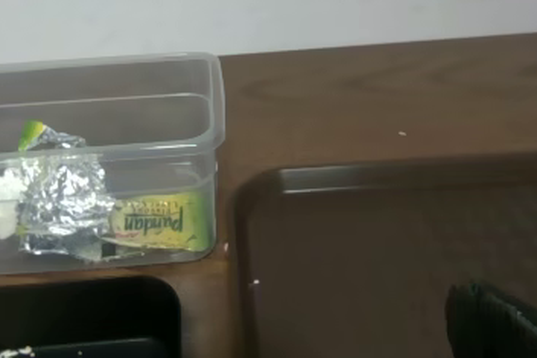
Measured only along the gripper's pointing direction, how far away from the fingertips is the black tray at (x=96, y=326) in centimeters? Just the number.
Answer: 13
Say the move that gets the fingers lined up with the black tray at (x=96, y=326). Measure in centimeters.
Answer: left: 7 / down: 15
